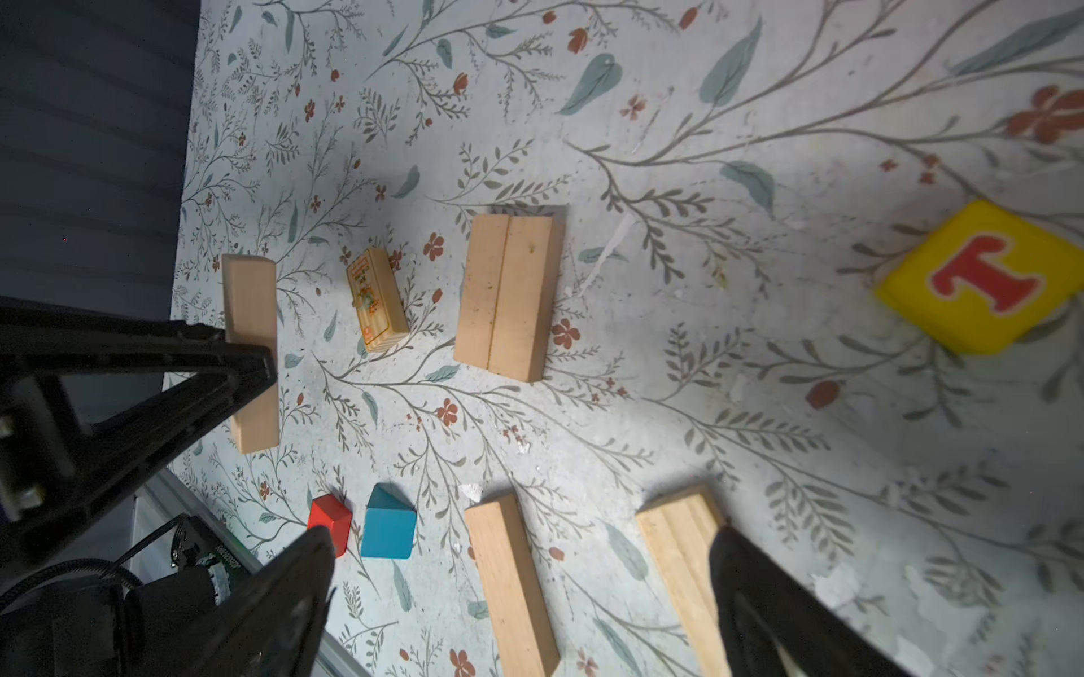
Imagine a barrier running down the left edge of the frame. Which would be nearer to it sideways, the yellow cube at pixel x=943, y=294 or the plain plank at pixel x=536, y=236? the plain plank
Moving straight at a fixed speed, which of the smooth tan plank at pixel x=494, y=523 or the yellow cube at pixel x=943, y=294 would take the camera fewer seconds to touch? the yellow cube
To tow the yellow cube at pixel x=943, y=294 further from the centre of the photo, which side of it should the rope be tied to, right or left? right
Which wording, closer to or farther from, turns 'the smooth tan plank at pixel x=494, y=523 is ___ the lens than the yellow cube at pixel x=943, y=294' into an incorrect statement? closer to
